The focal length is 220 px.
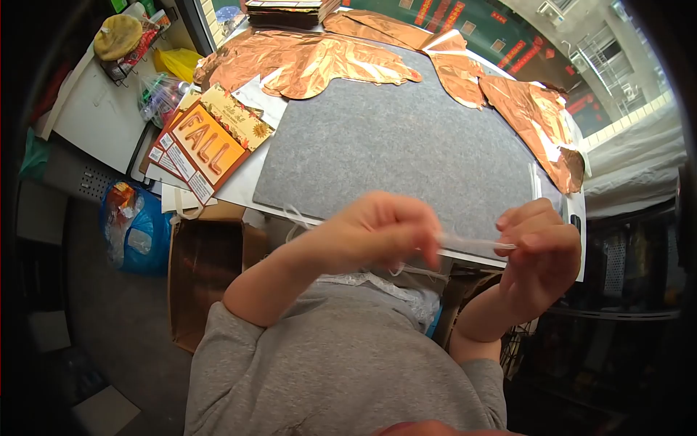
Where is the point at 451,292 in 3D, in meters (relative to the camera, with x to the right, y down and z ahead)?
(0.319, 0.252, 0.649)

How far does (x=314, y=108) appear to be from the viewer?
0.34 meters

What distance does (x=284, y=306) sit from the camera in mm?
283

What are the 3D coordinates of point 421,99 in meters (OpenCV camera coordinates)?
(0.129, -0.224, 0.376)

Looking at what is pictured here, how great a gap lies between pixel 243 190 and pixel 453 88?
466mm

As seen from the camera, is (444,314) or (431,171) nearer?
(431,171)

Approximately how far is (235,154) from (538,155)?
67.3 cm

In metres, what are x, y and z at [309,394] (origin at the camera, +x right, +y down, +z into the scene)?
(-0.048, 0.189, 0.176)

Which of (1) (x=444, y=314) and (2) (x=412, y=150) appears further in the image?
(1) (x=444, y=314)

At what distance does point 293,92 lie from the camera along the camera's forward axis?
0.34 meters

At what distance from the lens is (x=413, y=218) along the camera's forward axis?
0.544 ft

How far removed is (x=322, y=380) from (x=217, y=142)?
0.38 meters

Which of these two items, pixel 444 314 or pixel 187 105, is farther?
pixel 444 314

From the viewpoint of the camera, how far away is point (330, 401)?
16.7 cm

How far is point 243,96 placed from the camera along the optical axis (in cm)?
33.6

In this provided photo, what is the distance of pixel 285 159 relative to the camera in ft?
1.04

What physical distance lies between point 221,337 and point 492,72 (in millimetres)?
840

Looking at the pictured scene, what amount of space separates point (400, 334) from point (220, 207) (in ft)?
2.07

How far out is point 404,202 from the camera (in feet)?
0.55

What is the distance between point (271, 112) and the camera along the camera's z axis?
13.23 inches

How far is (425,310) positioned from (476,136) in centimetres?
41.8
